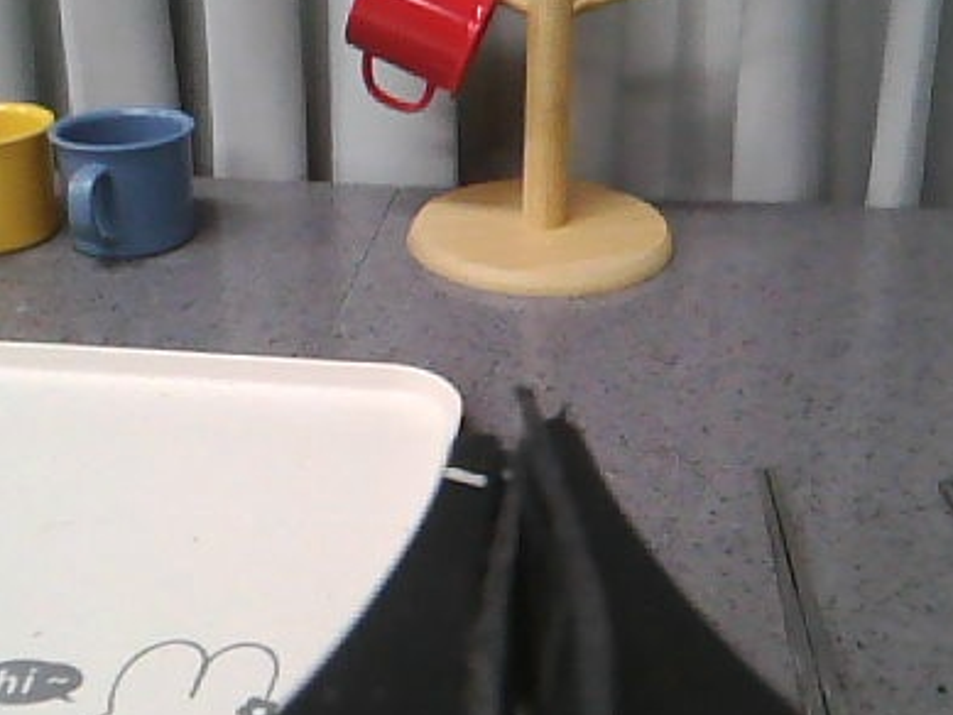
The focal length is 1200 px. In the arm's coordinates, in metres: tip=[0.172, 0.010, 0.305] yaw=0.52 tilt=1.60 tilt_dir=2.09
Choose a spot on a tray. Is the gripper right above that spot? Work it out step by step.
Tray: at (20, 542)
Spot straight below the gripper: below the picture
Error right in the picture ~ -0.177 m
Error up in the picture ~ 0.256 m
Picture right, in the arm's axes = (cos(yaw), sin(yaw)) = (cos(0.52), sin(0.52)) = (0.868, 0.497)
Picture up, in the arm's axes = (-sin(yaw), cos(yaw)) = (-0.497, 0.868)
Move = error right * picture right + error up * picture up = -0.177 * (0.868, 0.497) + 0.256 * (-0.497, 0.868) = (-0.281, 0.134) m
New position = tip + move = (0.172, 0.010) + (-0.281, 0.134) = (-0.109, 0.144) m
Distance to move = sqrt((-0.281)**2 + 0.134**2) = 0.311 m
Lined up (within 0.02 m)? 0.311 >= 0.02, so no
